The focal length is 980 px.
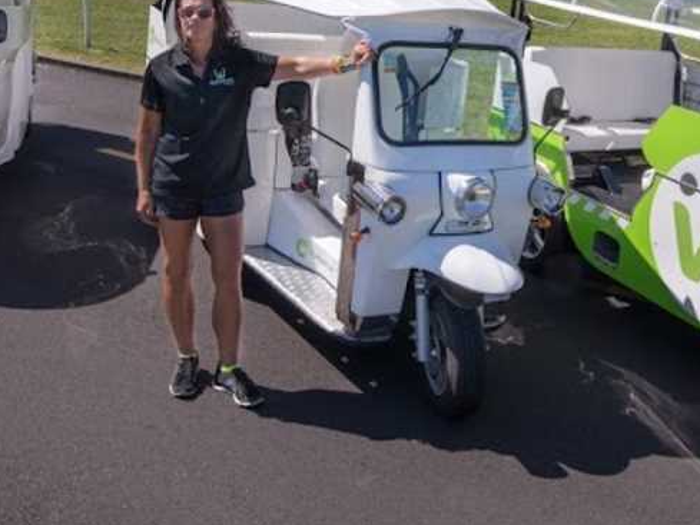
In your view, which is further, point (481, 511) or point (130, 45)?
point (130, 45)

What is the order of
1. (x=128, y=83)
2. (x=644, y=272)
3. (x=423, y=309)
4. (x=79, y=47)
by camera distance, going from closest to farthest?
(x=423, y=309) → (x=644, y=272) → (x=128, y=83) → (x=79, y=47)

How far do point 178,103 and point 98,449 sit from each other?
5.32 feet

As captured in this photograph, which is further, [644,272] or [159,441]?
[644,272]

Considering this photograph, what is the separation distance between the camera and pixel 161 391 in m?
5.23

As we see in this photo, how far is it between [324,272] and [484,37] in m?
1.71

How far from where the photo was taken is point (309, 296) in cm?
575

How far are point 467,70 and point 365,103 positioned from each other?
0.65 metres

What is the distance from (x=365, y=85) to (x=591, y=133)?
316 centimetres

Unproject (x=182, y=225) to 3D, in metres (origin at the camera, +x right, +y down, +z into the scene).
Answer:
(-0.80, -0.18, 4.80)

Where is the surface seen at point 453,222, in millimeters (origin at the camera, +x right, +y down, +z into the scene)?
(531, -207, 5042)

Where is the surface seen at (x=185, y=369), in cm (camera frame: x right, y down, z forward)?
(-84, 54, 515)

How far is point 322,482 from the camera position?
14.4 feet

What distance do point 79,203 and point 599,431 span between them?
534 centimetres

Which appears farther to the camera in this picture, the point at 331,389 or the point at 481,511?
the point at 331,389

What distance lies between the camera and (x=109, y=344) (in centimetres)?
582

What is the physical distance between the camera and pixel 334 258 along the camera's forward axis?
5.89m

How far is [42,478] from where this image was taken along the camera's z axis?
4341 mm

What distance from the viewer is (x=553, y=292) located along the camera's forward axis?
705 cm

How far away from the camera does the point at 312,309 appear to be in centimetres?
555

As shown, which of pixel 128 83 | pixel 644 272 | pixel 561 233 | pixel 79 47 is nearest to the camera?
pixel 644 272

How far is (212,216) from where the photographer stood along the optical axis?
480 cm

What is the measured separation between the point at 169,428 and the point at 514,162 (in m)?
2.24
